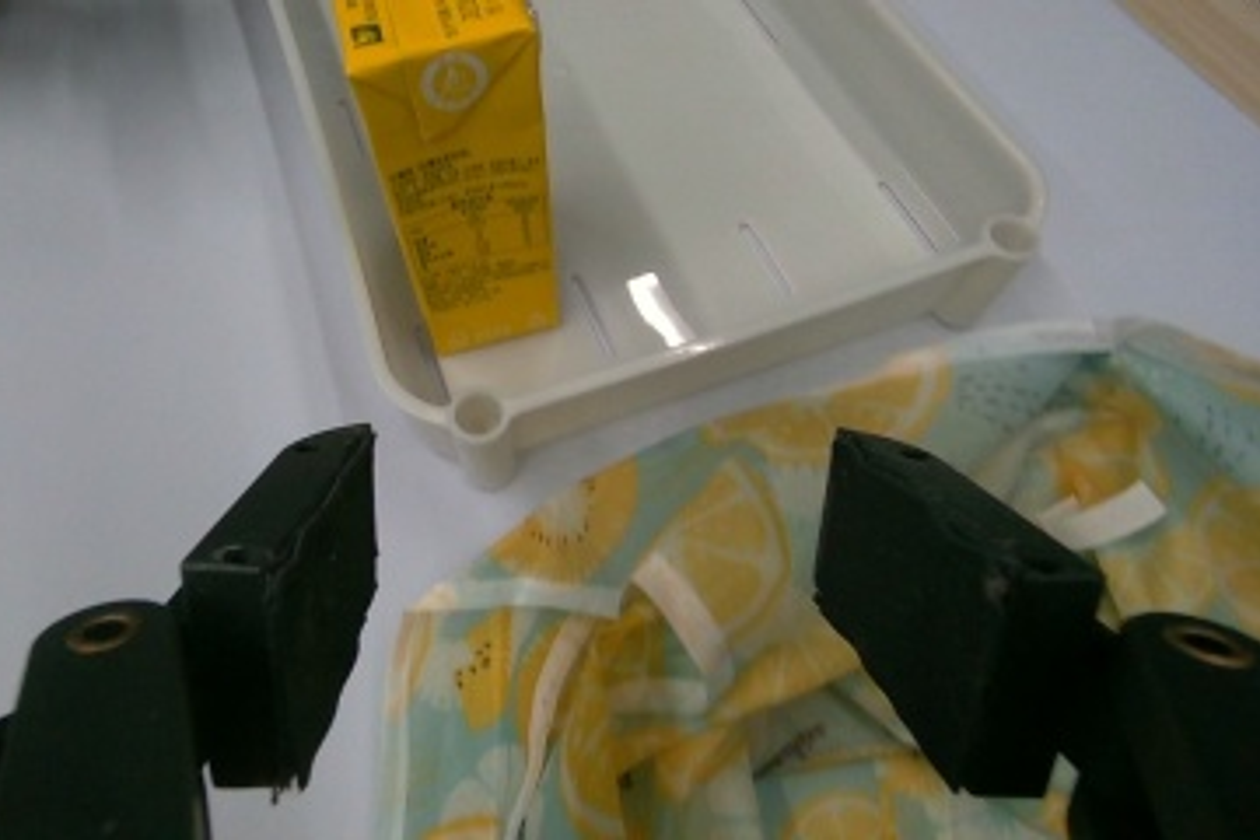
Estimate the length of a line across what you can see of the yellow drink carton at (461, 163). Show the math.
Physical size ≈ 3.9 cm
Edges: (383, 178), (545, 149)
Apparent size = √((545 - 383)² + (178 - 149)²) = 165 px
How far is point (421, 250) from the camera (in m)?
0.20
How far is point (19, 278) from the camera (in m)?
0.28
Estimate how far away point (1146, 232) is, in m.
0.26
